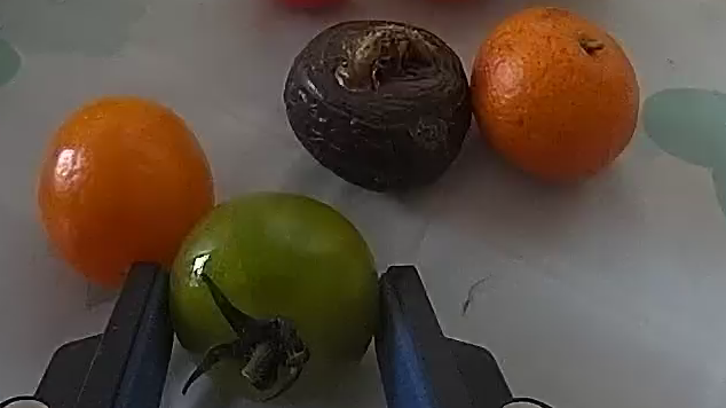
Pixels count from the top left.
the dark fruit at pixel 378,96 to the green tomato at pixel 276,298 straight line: 2.0 inches
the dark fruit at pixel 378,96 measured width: 1.5 inches
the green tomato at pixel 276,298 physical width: 1.3 inches
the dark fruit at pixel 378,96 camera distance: 5.4 inches
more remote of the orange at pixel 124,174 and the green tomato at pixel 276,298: the orange
